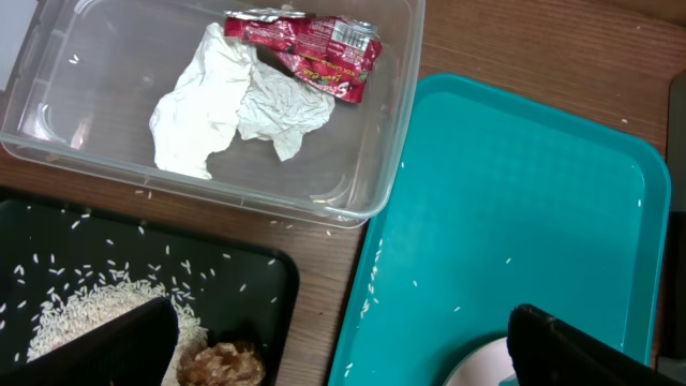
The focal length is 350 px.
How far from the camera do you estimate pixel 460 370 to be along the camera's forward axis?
1.044ft

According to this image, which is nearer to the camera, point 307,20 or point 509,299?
point 307,20

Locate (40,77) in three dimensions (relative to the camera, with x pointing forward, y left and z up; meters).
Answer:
(0.300, 0.264, 0.101)

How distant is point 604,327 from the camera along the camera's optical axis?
351 millimetres

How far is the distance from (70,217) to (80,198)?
0.056ft

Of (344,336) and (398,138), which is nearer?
(398,138)

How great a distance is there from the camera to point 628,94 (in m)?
0.397

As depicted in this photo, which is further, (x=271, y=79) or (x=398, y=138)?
(x=271, y=79)

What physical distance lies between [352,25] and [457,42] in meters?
0.135

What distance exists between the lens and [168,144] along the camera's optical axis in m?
0.286

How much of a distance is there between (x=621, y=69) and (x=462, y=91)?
0.210m

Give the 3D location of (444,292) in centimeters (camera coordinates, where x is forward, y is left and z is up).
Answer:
(33.1, -9.6, -9.3)

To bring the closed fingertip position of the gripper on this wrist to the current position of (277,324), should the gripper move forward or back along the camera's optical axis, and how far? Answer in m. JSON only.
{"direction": "forward", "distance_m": 0.211}

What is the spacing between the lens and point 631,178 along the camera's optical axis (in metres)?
0.378

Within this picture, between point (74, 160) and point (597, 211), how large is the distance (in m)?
0.503

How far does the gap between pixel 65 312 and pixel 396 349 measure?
281 millimetres

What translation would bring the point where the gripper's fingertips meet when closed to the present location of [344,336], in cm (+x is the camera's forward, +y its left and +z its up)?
(21.1, -0.2, -9.2)

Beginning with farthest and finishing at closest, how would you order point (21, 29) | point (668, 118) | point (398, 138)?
1. point (668, 118)
2. point (21, 29)
3. point (398, 138)

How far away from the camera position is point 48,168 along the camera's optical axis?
0.298m

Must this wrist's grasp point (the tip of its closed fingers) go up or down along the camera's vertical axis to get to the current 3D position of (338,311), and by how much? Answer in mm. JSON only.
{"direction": "down", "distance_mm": 73}

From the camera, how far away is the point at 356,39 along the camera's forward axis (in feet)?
1.030

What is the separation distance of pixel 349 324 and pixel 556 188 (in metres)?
0.256

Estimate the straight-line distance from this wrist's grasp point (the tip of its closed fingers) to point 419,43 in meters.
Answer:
0.216

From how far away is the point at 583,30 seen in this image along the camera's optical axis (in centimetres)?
40.2

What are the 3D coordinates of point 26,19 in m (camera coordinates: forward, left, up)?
(0.288, 0.265, 0.145)

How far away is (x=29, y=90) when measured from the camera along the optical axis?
29.5 centimetres

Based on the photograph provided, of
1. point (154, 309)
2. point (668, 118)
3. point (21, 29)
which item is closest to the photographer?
point (154, 309)
